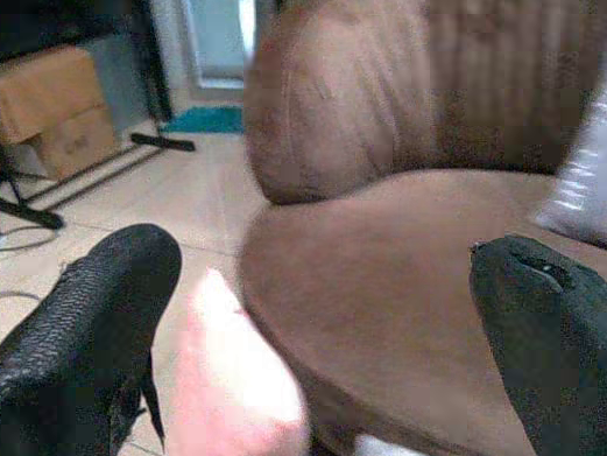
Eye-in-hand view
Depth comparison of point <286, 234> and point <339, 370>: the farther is point <286, 234>.
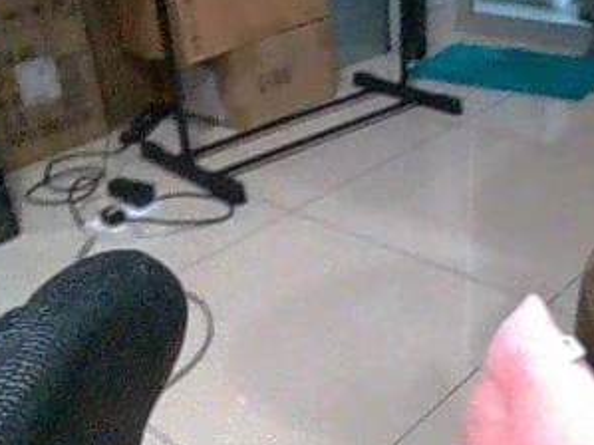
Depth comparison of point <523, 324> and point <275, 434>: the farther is point <275, 434>.
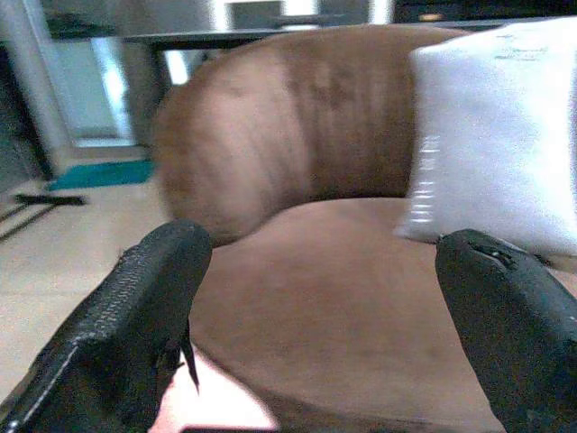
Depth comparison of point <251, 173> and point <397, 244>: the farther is point <251, 173>.
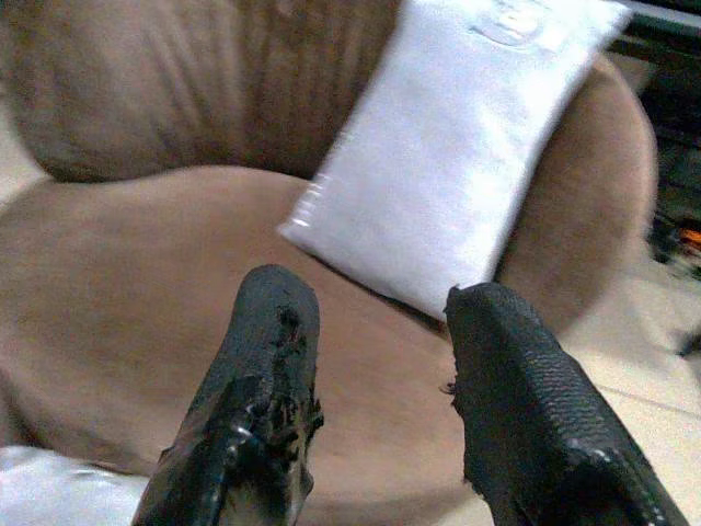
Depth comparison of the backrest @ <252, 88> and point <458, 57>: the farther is the backrest @ <252, 88>.
